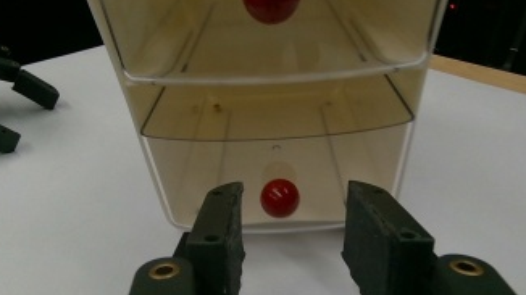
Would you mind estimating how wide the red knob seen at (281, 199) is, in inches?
roughly 0.7 in
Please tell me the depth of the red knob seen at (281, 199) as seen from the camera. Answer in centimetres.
roughly 15.2 cm
